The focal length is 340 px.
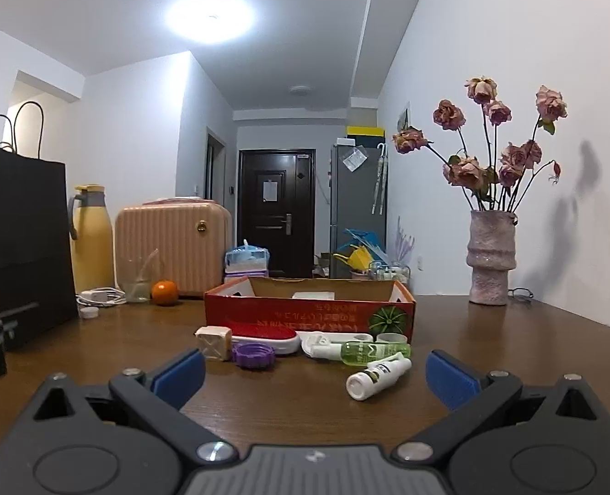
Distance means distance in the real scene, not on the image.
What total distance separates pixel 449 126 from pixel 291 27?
2.59 meters

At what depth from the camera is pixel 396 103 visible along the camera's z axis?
2.79 m

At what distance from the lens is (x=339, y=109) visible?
15.465ft

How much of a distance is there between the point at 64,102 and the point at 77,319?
386.0cm

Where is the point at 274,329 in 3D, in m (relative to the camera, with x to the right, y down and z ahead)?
(-0.045, 0.121, 0.490)

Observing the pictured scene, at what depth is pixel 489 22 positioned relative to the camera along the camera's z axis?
0.96 m

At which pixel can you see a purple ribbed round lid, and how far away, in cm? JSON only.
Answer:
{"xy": [253, 355], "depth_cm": 40.2}

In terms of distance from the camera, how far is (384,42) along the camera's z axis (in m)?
2.52

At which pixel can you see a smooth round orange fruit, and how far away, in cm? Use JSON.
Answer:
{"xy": [165, 292], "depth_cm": 72.9}

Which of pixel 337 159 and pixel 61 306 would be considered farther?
pixel 337 159

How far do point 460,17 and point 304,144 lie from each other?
12.948 feet

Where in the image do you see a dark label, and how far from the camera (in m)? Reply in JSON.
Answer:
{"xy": [376, 376], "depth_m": 0.329}

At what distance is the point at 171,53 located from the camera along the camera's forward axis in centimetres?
289.2

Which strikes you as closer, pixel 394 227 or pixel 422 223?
pixel 422 223

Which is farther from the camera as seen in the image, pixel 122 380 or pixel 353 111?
pixel 353 111

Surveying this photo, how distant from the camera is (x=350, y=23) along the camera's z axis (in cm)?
248.3

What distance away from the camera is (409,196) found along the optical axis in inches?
97.31

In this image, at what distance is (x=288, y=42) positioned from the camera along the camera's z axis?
2.86 meters

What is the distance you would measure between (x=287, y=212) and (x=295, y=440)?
16.260ft

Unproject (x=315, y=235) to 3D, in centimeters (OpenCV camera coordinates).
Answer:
(15.4, -17.6, 513.5)

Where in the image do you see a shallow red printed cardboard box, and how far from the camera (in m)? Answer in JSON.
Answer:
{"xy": [311, 313], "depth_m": 0.501}
